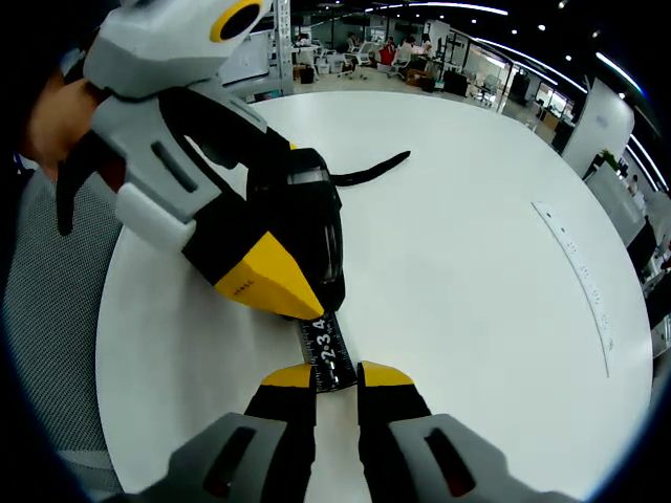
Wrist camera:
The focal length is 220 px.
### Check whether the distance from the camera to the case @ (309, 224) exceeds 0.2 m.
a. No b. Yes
a

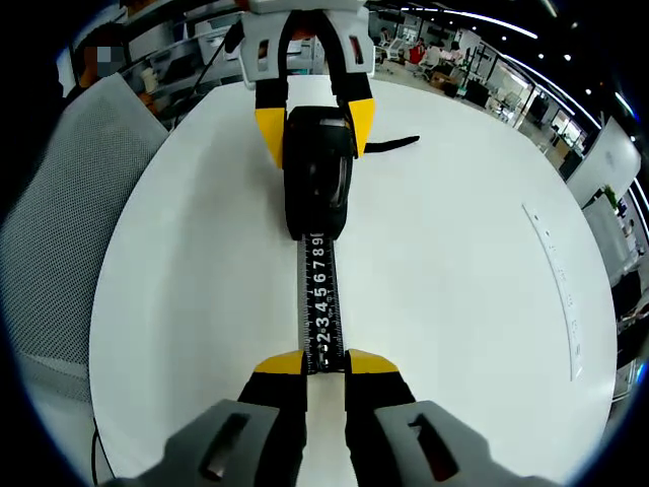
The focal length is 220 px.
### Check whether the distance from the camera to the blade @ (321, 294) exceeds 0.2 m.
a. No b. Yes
a

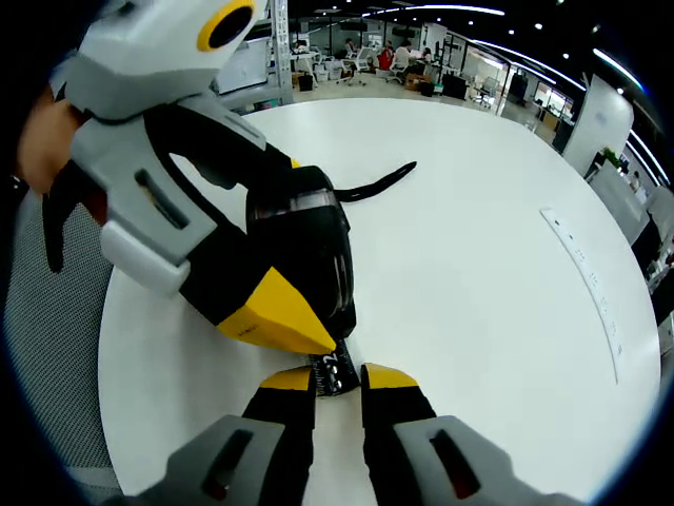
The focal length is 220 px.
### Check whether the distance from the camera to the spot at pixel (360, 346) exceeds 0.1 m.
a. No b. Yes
b

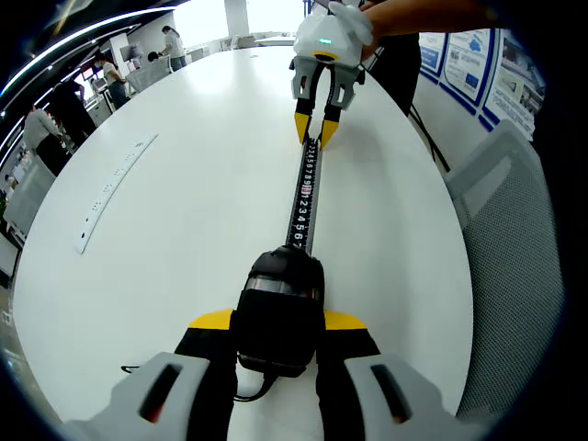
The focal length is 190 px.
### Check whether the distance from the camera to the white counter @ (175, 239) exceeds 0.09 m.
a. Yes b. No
a

